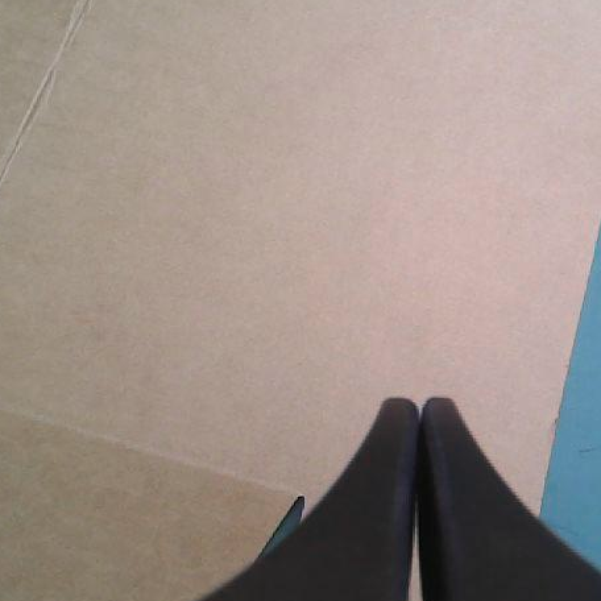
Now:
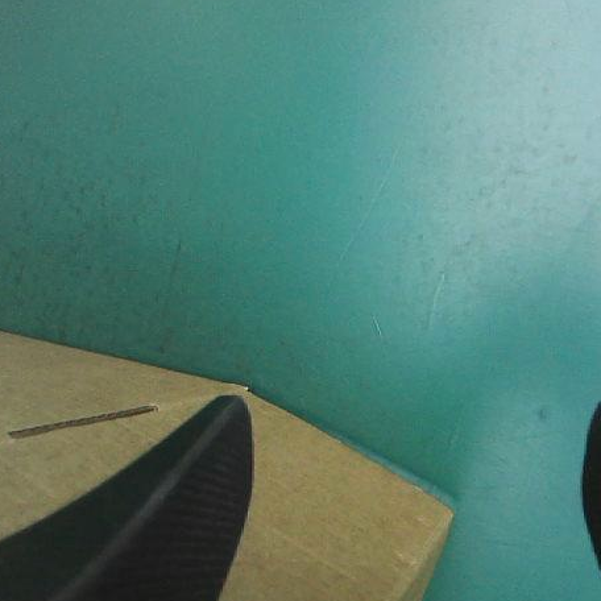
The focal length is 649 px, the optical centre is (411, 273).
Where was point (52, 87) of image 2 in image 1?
out of view
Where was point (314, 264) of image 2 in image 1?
out of view
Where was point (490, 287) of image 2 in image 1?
out of view
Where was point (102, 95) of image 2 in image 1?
out of view
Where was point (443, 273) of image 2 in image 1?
out of view
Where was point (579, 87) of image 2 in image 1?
out of view
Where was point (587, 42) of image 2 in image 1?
out of view
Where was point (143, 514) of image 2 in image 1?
on the gripper
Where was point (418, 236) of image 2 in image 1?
out of view
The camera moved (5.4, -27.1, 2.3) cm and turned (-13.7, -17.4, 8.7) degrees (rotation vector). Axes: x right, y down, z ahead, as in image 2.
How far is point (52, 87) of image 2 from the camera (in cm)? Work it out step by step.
Same point in image 1: out of view, so can't triangulate
Depth by eye: about 31.8 cm
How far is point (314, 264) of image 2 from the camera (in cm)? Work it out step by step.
Same point in image 1: out of view, so can't triangulate
Depth by eye: about 28.5 cm
